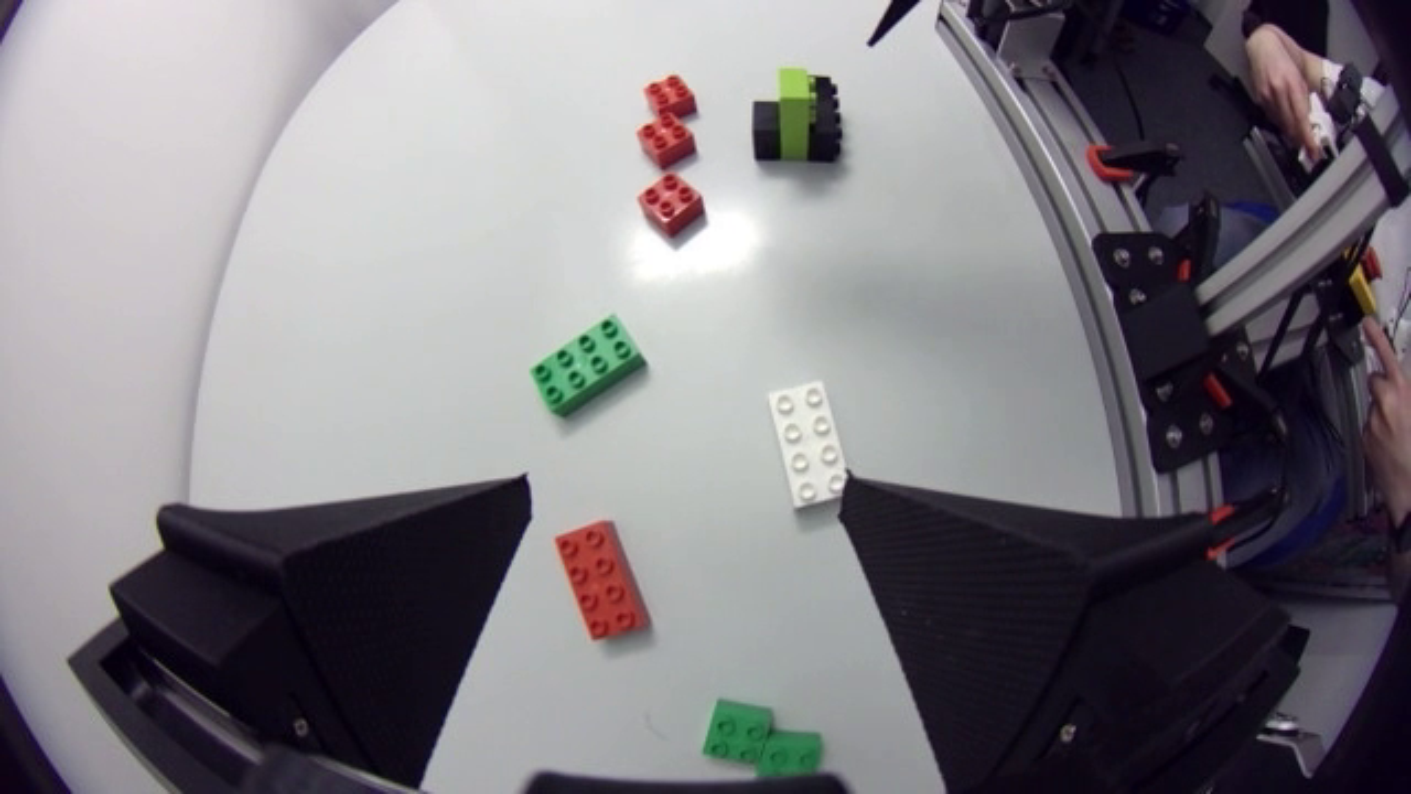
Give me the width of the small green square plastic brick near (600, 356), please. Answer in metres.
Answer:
0.036 m.
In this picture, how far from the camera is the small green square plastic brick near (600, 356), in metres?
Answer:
0.285 m.
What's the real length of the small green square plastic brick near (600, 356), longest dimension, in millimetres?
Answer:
62 mm.
